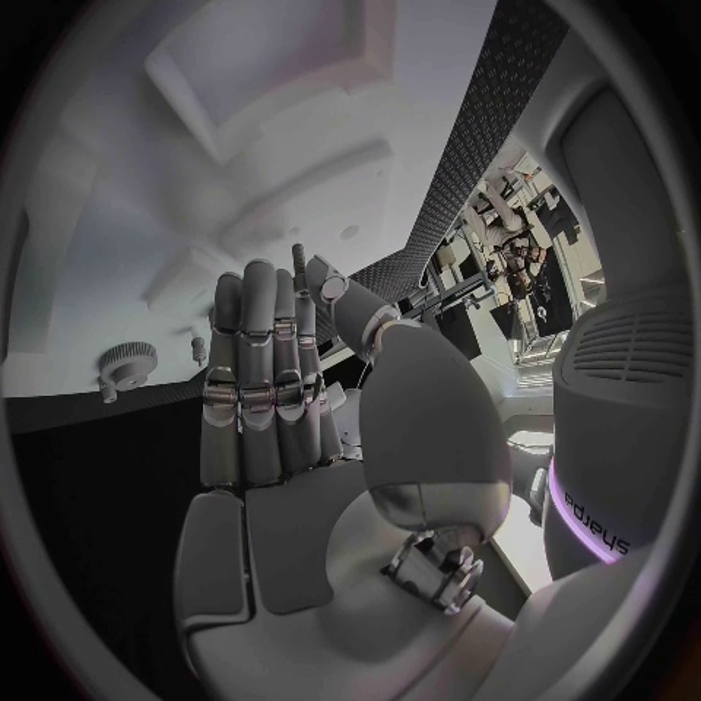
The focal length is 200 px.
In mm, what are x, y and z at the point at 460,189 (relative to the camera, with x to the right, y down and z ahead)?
(128, -142, 168)

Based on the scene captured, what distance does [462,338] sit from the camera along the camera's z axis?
3.743 ft

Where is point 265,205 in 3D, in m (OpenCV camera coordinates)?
(-0.044, -0.064, 0.092)

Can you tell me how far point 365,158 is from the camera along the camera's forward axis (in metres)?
0.09

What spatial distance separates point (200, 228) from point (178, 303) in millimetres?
62

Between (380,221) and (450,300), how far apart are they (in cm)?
118.0

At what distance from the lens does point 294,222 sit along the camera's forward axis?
0.364ft

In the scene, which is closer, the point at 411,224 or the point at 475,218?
the point at 411,224

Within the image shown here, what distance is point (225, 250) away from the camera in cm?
10.3

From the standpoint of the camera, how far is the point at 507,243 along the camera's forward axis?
1657 millimetres

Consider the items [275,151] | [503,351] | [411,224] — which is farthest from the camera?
[503,351]

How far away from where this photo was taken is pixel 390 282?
385mm

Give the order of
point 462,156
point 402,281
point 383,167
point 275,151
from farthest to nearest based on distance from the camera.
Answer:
point 402,281
point 462,156
point 383,167
point 275,151

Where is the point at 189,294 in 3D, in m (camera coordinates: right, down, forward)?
(-0.114, -0.032, 0.113)

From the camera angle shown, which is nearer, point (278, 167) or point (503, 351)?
point (278, 167)

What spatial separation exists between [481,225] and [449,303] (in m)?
1.27

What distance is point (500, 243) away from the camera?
66.16 inches

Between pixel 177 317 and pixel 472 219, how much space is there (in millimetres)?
2427

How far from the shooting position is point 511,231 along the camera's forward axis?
148.7 centimetres

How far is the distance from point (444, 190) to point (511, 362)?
13.016 ft

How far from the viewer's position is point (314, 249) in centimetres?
14.9

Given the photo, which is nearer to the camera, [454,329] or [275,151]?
[275,151]

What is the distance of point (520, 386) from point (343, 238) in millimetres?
4245
